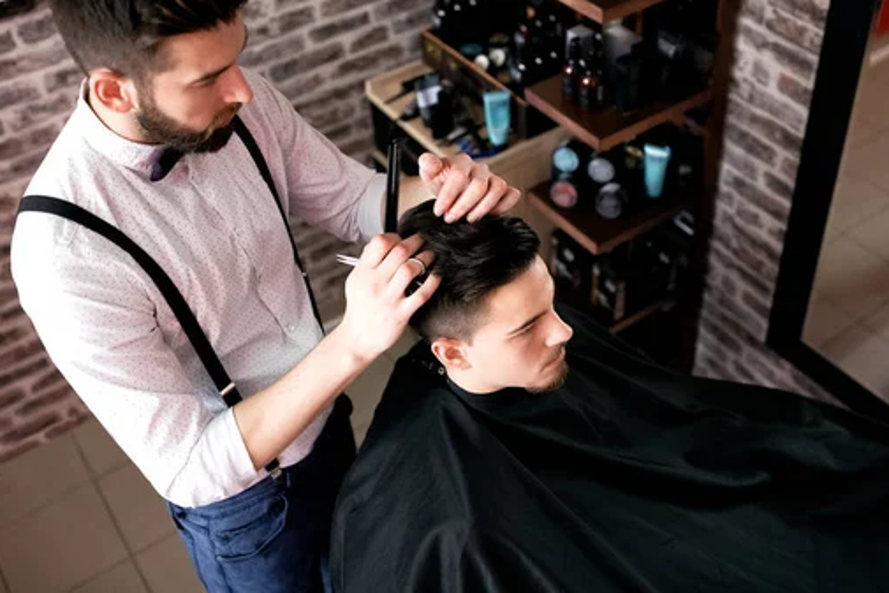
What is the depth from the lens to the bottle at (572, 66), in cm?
268.9
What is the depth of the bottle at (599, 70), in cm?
270.3
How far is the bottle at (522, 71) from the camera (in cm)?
290.8
